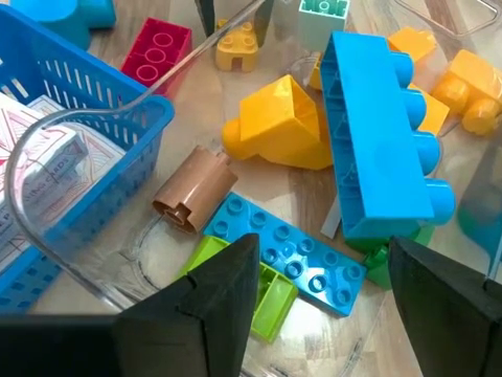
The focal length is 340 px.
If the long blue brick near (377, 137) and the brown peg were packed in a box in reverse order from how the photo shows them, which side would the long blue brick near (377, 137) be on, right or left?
Left
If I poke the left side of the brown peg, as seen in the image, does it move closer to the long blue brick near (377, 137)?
Yes
